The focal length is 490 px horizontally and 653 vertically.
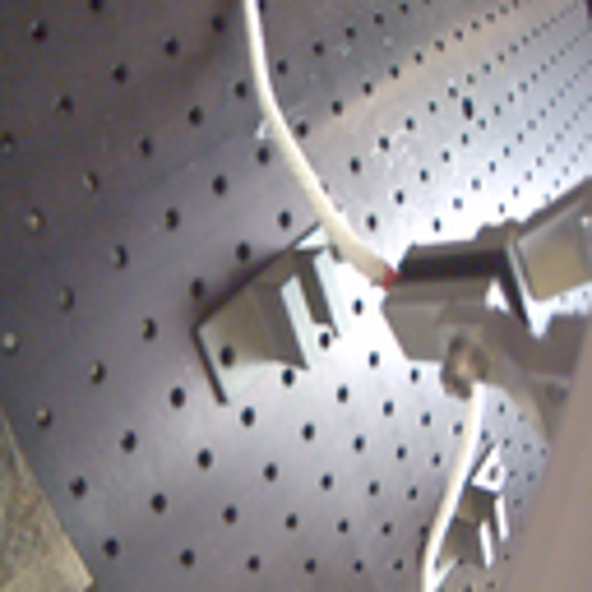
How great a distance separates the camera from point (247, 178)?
8.53 inches

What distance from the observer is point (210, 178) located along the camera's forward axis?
0.21 meters

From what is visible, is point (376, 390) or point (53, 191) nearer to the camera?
point (53, 191)

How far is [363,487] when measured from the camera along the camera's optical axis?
0.865ft

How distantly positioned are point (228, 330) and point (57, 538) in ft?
0.64

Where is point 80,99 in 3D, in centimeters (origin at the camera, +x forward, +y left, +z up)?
(17.2, 8.6, 5.9)

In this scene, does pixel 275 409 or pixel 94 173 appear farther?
pixel 275 409

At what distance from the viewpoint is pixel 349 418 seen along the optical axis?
0.26 metres

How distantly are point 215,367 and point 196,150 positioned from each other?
0.07 metres

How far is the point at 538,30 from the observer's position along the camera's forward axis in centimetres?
38.2

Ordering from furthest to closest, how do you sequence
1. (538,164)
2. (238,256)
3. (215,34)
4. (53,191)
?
1. (538,164)
2. (238,256)
3. (215,34)
4. (53,191)

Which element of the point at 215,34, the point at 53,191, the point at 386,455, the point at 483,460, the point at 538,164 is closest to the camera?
the point at 53,191

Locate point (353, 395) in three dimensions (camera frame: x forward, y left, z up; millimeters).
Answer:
(257, -28, -38)

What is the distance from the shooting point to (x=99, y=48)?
175 mm

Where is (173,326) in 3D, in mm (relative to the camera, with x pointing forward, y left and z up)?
(198, 53, -8)

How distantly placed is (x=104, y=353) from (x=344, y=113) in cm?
15.1

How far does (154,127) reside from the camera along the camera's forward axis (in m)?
0.19

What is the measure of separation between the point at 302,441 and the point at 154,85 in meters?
0.14

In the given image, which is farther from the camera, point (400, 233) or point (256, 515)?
point (400, 233)

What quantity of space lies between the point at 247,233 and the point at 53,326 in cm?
9.1

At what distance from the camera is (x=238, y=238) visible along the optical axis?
21.5 centimetres

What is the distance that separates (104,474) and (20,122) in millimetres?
109

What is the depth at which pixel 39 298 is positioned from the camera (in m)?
0.17
